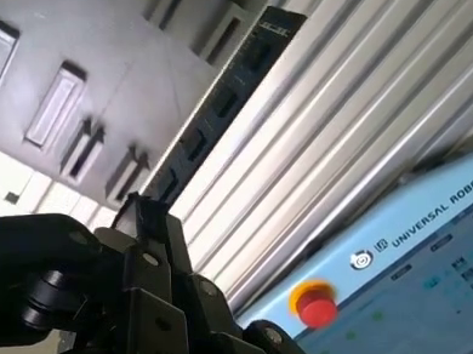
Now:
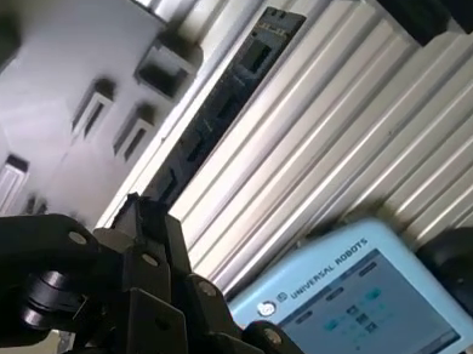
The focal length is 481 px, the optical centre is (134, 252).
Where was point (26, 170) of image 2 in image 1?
[84, 79]
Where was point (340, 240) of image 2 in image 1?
[457, 173]
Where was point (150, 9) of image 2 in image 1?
out of view
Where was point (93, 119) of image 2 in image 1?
[173, 9]
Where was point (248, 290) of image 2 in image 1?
[340, 237]
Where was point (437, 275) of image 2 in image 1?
out of view
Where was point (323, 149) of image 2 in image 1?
[441, 60]
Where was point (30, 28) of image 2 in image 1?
out of view
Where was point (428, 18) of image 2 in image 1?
out of view
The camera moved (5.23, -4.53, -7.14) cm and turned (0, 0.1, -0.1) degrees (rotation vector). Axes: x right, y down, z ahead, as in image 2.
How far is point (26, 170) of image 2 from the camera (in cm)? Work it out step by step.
In image 1: (84, 79)
Lens distortion: small
With the camera's turn undone = (84, 79) rotated by (0, -0.1, 0.1) degrees = (83, 79)
Parallax in y = 79 - 170 = -91 px
Pixels from centre = 79 - 252 = -173 px
Depth = (focal length * move down - pixels from centre * move ahead) / parallax = (481 * (-4.53) - (-173) * (-7.14)) / (-91) = (-2178.93 - 1235.22) / (-91) = -3414.15 / (-91) = 37.5 cm
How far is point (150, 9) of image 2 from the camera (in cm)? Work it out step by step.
In image 1: out of view, so can't triangulate
Estimated depth ~ 33.1 cm
